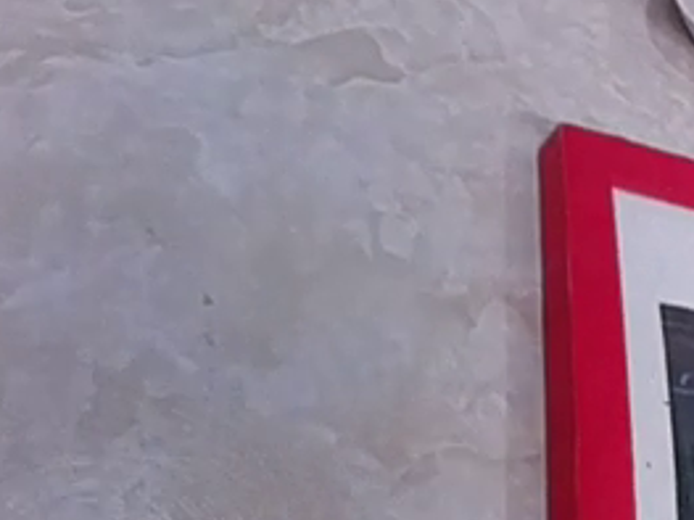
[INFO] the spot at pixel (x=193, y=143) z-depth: 312 mm.
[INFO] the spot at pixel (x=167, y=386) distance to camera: 267 mm.
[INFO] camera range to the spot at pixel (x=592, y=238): 320 mm.
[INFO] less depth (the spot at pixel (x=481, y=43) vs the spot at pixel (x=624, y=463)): The spot at pixel (x=624, y=463).
